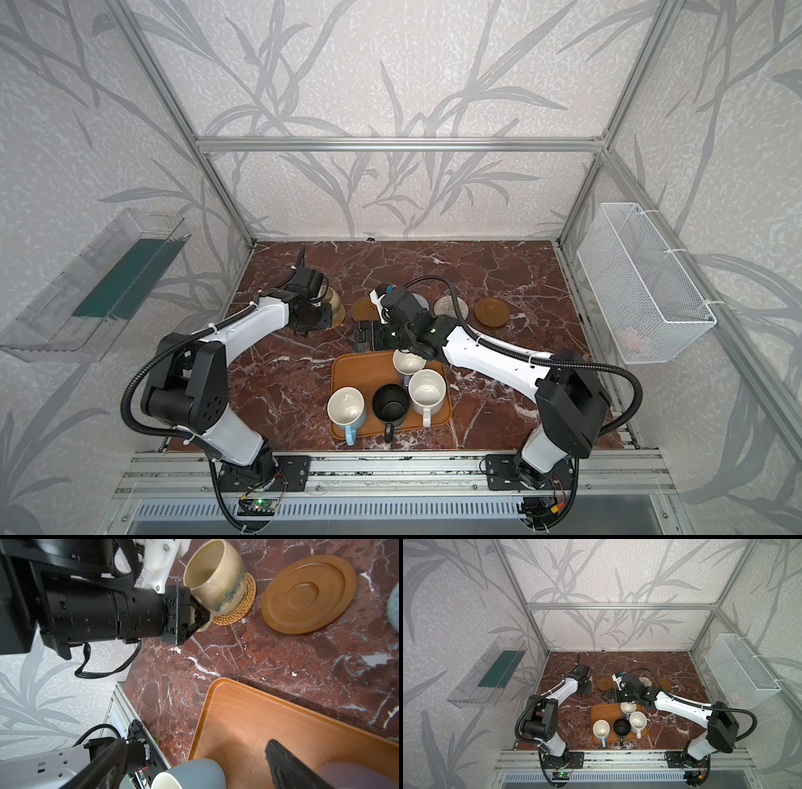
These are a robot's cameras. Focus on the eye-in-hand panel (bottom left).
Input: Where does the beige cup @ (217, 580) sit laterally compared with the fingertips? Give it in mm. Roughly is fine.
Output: Measured left/right from the fingertips, the beige cup @ (217, 580) sits 38 millimetres right.
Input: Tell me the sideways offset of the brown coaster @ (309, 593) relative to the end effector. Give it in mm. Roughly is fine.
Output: The lateral offset of the brown coaster @ (309, 593) from the gripper fingertips is 169 millimetres right.
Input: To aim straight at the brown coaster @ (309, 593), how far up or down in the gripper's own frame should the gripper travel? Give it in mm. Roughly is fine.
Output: Looking through the wrist camera, the vertical separation between the gripper's forward line and the brown coaster @ (309, 593) is 82 millimetres up.
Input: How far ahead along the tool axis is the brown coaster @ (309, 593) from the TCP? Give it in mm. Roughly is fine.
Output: In the gripper's forward direction, the gap from the tips to the brown coaster @ (309, 593) measures 162 millimetres.
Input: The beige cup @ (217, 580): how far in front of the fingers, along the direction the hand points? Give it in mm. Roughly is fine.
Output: The beige cup @ (217, 580) lies ahead of the gripper tips, along the gripper axis, by 174 millimetres.
